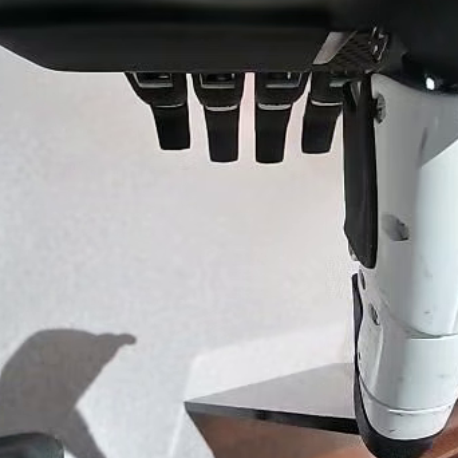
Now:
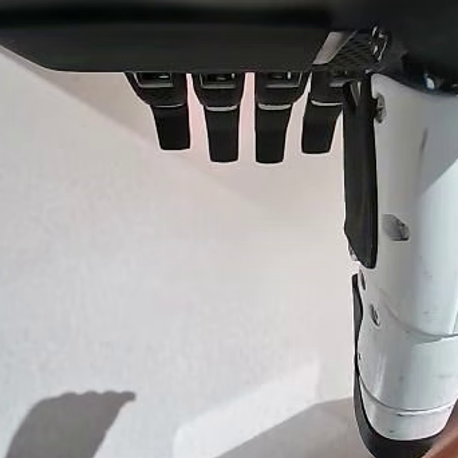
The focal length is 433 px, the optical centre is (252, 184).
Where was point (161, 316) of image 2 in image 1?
[194, 246]
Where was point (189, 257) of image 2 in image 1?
[229, 196]
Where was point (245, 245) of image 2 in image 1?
[287, 196]
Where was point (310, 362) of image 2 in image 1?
[335, 322]
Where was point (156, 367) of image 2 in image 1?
[182, 293]
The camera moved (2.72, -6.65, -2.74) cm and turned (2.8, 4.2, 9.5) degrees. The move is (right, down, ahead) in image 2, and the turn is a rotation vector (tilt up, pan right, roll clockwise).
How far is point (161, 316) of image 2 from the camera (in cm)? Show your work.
Same point in image 1: (194, 246)
Lens distortion: small
Corrected for the turn = (194, 246) rotated by (-2.8, -4.2, -9.5) degrees = (174, 280)
Disparity in y = 280 - 316 = -36 px
Pixels from centre = 280 - 184 = 96 px
Depth = (focal length * move down - pixels from centre * move ahead) / disparity = (433 * (-6.65) - 96 * (-2.74)) / (-36) = (-2879.45 - (-263.04)) / (-36) = -2616.41 / (-36) = 72.7 cm
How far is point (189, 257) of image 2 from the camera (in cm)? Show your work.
Same point in image 1: (229, 196)
Lens distortion: small
Corrected for the turn = (229, 196) rotated by (-2.8, -4.2, -9.5) degrees = (201, 224)
Disparity in y = 224 - 257 = -33 px
Pixels from centre = 224 - 184 = 40 px
Depth = (focal length * move down - pixels from centre * move ahead) / disparity = (433 * (-6.65) - 40 * (-2.74)) / (-33) = (-2879.45 - (-109.6)) / (-33) = -2769.85 / (-33) = 83.9 cm
